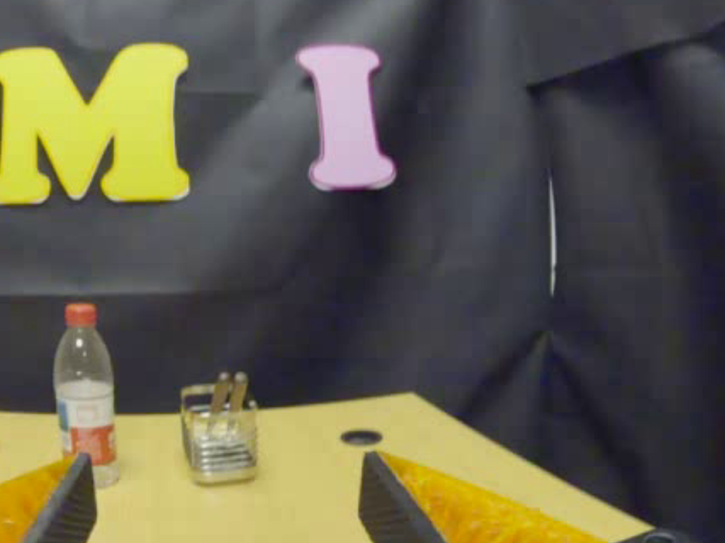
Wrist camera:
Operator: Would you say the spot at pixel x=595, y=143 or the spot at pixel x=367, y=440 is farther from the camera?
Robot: The spot at pixel x=595, y=143
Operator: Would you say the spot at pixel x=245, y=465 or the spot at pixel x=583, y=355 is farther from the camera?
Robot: The spot at pixel x=583, y=355
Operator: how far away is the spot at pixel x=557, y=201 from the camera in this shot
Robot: 1072 mm
